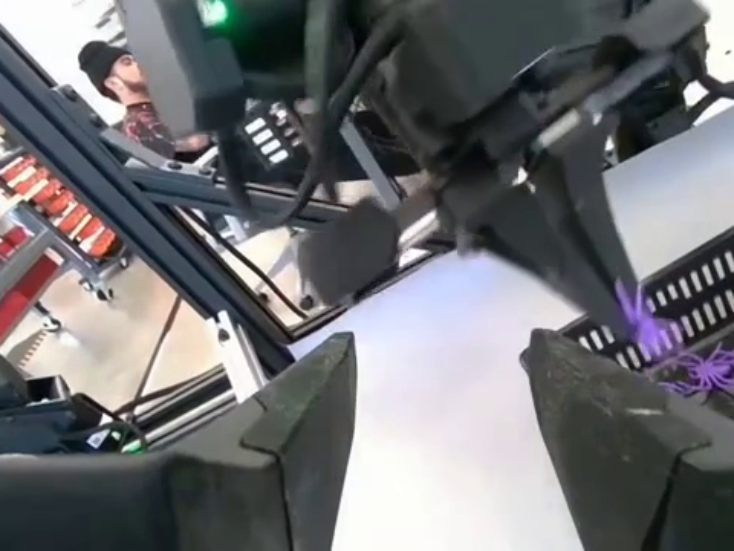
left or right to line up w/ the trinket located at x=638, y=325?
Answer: right
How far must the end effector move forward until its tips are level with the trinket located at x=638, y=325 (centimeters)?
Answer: 8.6 cm
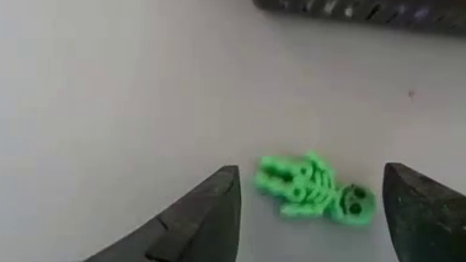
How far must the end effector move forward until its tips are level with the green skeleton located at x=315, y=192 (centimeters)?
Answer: 0.7 cm
